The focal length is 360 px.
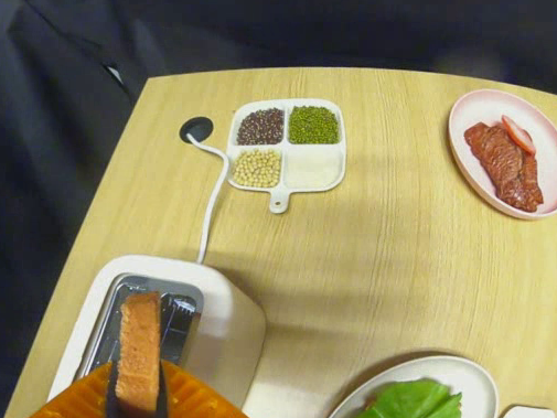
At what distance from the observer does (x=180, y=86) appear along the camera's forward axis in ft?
2.024

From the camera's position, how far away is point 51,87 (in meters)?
0.675

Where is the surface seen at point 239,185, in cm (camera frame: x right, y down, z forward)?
(-4.9, -3.4, 46.3)

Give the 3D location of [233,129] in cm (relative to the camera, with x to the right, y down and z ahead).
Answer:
(-6.0, -13.0, 50.8)

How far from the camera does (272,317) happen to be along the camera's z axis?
0.385 metres

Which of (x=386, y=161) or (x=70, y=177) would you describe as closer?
(x=386, y=161)

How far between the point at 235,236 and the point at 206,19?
53.9cm

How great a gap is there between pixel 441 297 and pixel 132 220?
1.370ft

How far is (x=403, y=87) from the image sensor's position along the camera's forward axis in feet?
1.696

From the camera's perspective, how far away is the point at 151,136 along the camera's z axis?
559mm

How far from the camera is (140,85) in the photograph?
83.7 cm

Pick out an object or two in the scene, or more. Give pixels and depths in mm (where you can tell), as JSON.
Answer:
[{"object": "round white plate", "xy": [472, 384]}, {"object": "white toaster", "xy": [234, 322], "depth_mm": 237}]

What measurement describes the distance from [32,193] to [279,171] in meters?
0.665

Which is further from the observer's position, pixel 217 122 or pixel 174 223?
pixel 217 122

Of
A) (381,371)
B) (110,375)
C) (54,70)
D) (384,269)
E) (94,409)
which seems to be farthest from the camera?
(54,70)

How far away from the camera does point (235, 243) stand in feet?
1.435

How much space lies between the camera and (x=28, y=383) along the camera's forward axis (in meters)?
0.349

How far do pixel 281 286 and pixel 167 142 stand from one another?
12.48 inches
